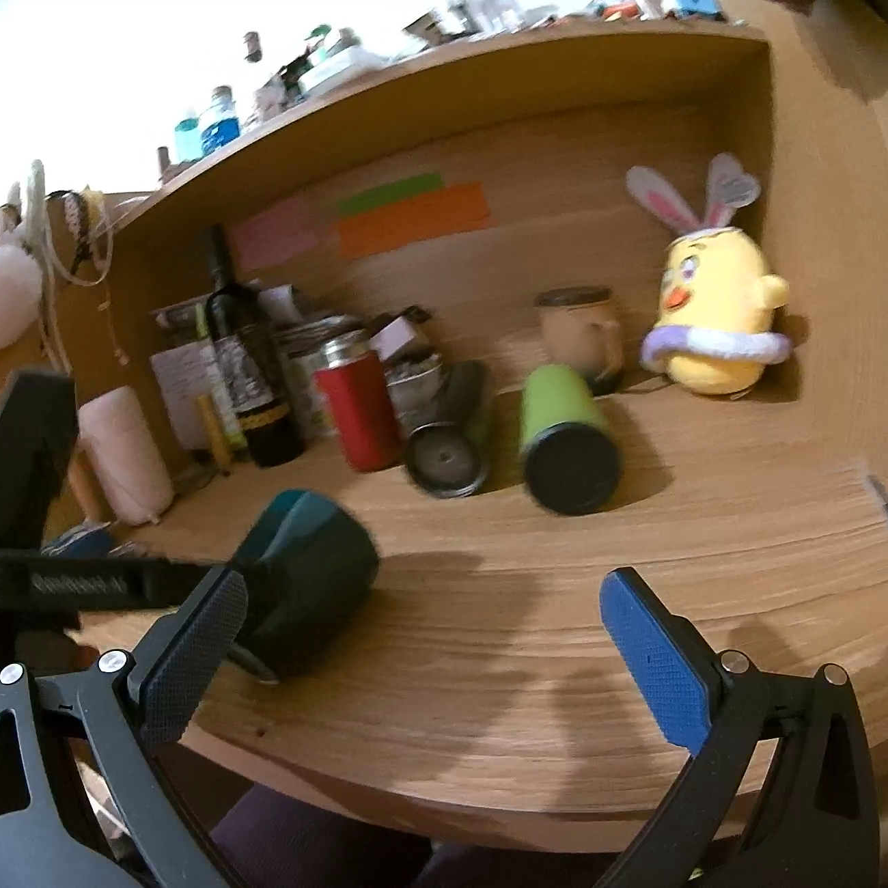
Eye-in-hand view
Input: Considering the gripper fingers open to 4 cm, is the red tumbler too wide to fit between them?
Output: yes
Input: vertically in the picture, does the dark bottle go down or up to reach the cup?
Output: down
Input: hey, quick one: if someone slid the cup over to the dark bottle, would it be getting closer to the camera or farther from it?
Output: farther
